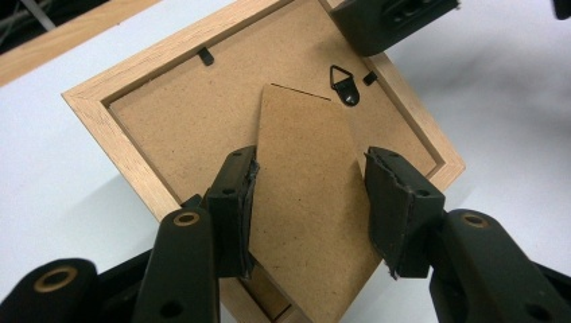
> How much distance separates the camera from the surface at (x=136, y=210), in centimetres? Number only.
16.5
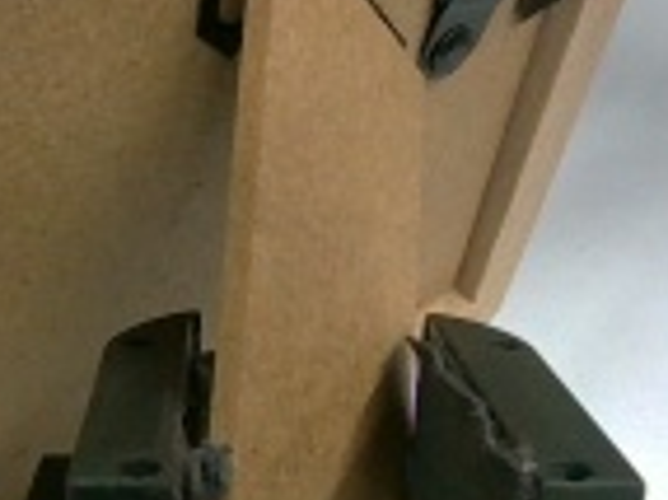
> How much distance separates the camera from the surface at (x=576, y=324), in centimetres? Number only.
18.0
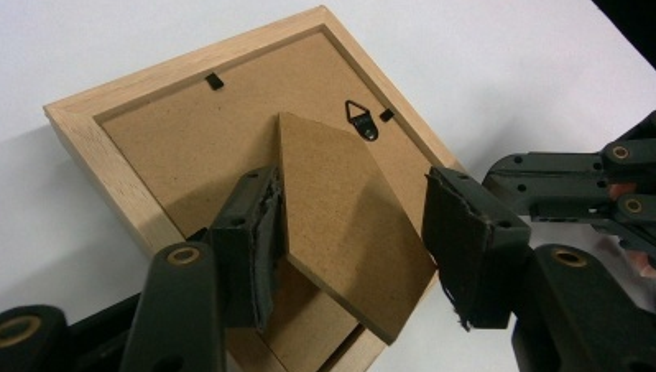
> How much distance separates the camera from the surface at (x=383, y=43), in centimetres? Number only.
21.3
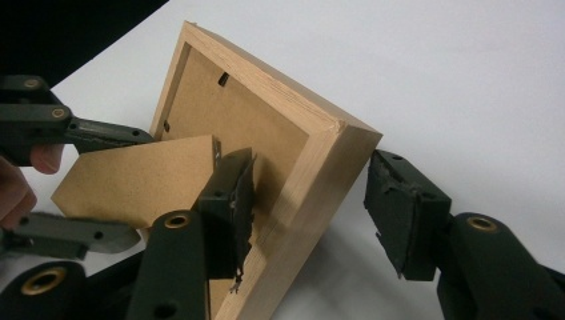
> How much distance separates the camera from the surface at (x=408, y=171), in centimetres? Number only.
8.5
